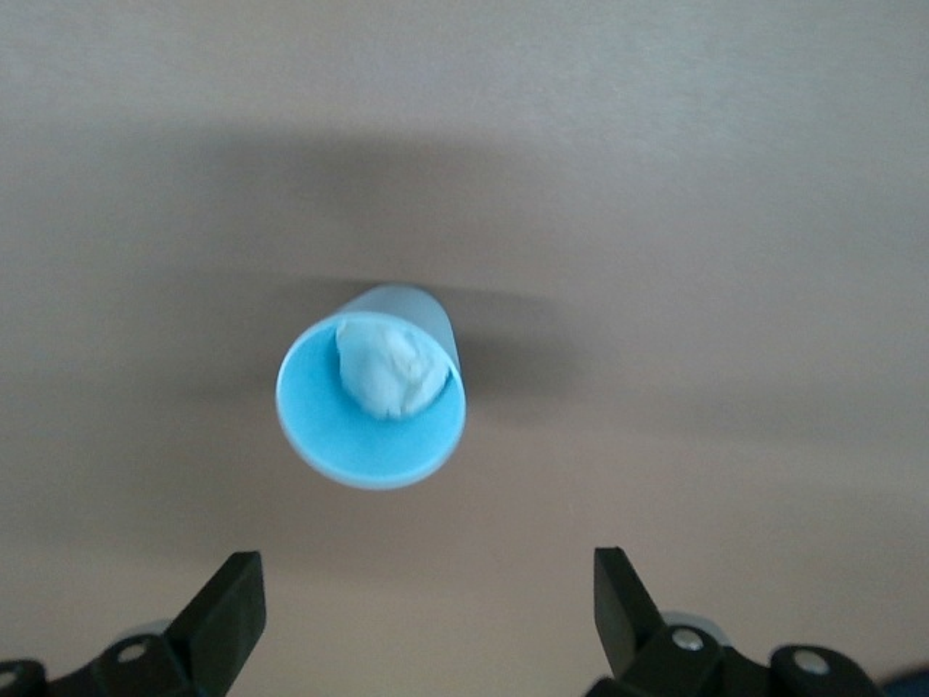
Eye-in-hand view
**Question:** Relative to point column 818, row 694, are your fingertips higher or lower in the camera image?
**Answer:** In the camera image, the fingertips appear higher than point column 818, row 694.

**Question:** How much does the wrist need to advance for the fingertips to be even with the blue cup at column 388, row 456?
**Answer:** 93 mm more.

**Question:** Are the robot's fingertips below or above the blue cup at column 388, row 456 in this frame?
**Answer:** In the frame, the robot's fingertips are below the blue cup at column 388, row 456.

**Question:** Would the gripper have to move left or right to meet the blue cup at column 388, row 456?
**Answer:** The answer is left.

